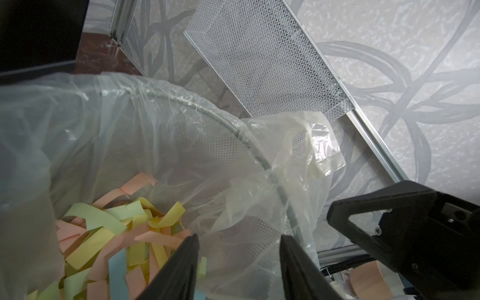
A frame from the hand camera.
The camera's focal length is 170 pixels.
### Determine the lateral and vertical displacement of the end effector required to align it with the blue sticky note near (117, 263) in the tool frame. In inches, please. Return JSON. Positive means left and down.
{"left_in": 6.1, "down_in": 5.1}

### How far to go forward till I'm level with the blue sticky note near (117, 263)? In inches, please. Return JSON.
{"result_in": 2.7}

